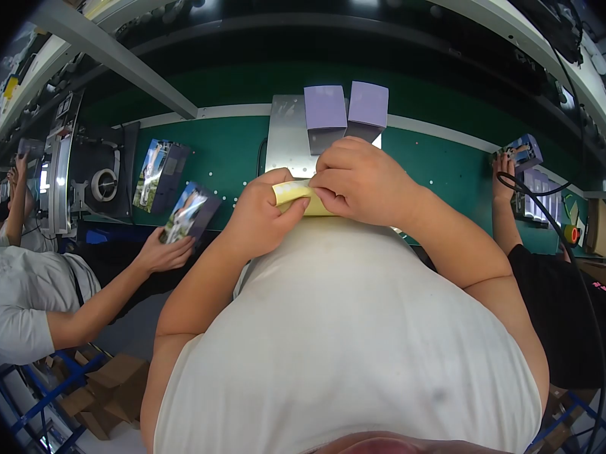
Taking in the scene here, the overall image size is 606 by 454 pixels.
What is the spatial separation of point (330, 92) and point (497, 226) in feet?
1.737

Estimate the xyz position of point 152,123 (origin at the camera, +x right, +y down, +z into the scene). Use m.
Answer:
(-0.506, -0.352, 0.606)

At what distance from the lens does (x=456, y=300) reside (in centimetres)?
20.3

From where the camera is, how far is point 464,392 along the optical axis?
0.120 m

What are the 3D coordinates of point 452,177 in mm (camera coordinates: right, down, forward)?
(444, -154, 585)

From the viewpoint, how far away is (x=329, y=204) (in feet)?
0.882

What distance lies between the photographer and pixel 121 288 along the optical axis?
0.403 metres

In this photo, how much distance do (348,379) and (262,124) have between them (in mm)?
651

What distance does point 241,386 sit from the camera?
0.158m

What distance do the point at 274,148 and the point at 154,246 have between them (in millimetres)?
371

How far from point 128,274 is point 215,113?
20.03 inches

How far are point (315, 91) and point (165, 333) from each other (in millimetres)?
447

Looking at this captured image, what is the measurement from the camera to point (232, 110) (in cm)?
61.9

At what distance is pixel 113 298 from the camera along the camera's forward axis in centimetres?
39.2

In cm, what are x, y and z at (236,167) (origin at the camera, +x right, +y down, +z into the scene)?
(-18.9, -16.8, 62.5)

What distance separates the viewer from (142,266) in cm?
45.0

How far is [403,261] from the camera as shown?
278 mm
